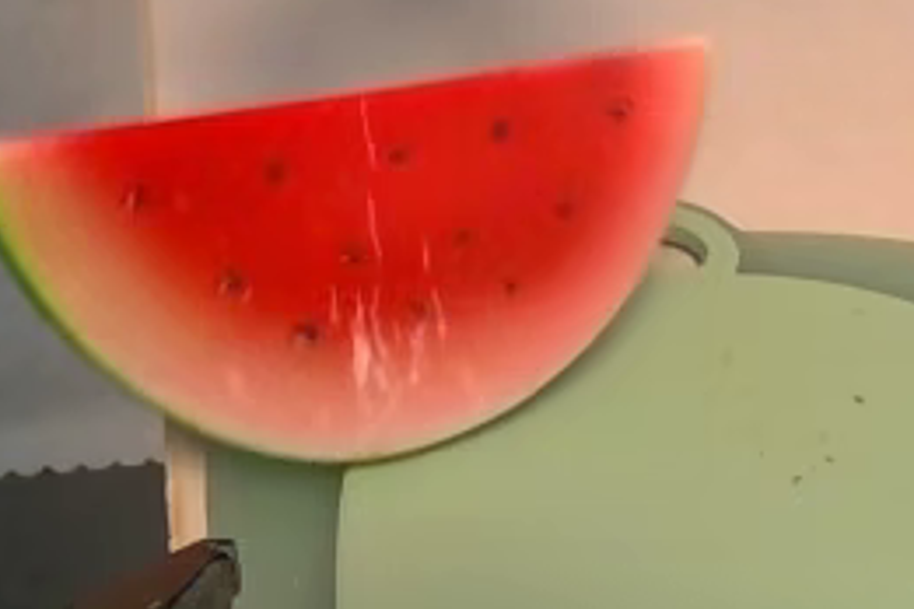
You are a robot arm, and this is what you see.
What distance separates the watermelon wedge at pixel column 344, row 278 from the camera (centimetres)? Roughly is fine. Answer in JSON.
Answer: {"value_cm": 25}
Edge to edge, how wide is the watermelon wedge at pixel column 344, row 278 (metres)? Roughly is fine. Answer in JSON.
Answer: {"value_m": 0.07}
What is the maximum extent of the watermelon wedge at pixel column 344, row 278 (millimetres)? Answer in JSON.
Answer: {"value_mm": 114}
